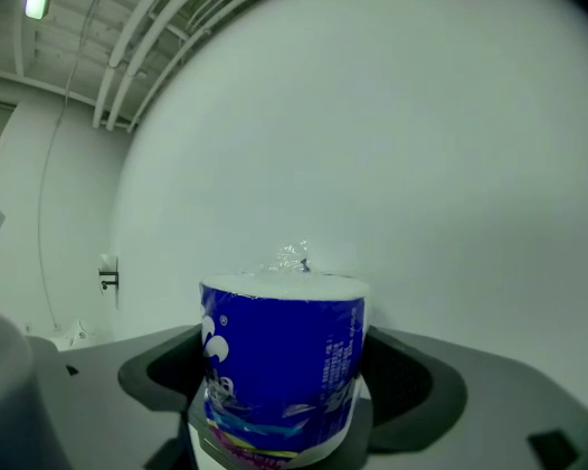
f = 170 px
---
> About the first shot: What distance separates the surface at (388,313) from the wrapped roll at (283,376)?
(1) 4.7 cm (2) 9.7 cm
2
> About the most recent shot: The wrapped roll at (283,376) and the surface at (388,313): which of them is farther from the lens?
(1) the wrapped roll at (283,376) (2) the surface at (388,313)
2
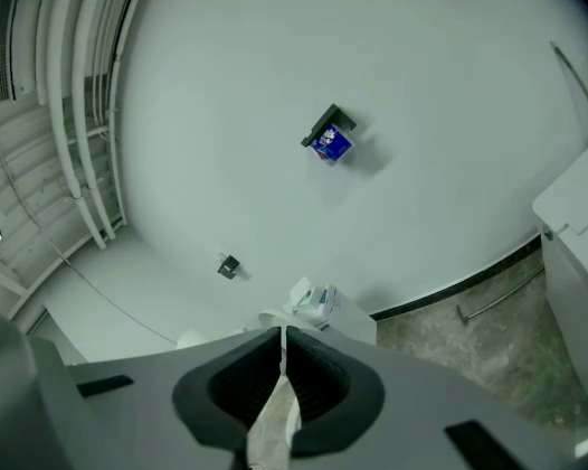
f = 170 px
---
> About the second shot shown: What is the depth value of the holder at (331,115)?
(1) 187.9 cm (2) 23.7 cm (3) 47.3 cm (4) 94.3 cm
3
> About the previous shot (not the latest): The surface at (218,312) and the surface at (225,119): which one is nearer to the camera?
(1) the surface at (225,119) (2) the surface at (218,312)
2
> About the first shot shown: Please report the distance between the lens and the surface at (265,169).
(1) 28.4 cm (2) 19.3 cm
2
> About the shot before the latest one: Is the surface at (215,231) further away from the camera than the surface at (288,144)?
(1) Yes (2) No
1
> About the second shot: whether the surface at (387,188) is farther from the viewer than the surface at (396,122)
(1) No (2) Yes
2
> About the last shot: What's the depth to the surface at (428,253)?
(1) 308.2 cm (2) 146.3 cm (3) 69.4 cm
3
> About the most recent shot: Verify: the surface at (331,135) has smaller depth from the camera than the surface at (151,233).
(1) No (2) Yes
2
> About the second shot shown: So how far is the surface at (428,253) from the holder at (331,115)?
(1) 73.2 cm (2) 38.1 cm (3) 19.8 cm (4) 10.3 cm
1
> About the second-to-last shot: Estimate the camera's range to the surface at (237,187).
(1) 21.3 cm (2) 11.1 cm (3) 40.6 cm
1
